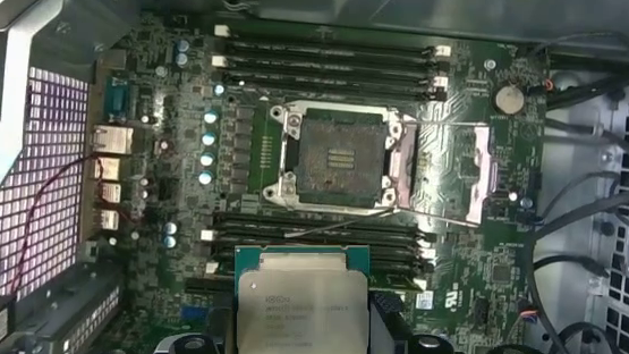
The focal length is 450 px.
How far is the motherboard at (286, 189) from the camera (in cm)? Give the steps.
Real span ≈ 30.2 cm
Edges: (95, 180), (535, 202)
Apparent span = sqrt((535 - 95)^2 + (202 - 180)^2) = 441 px
Depth = focal length * real span / apparent span = 450 * 30.2 / 441 = 30.8 cm
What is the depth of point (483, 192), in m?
0.26
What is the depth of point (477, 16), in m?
0.27
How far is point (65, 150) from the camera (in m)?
0.25
